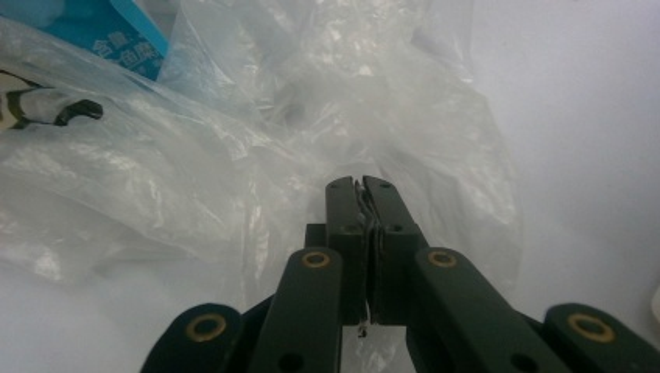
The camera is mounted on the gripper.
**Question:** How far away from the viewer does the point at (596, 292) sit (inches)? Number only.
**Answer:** 4.0

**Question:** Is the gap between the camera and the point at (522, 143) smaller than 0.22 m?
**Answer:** Yes

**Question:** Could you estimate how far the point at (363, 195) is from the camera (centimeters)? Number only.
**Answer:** 9.7

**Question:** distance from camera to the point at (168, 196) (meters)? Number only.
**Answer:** 0.101

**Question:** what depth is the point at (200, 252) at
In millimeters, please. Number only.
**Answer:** 94

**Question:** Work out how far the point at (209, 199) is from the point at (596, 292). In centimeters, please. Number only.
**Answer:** 12.2

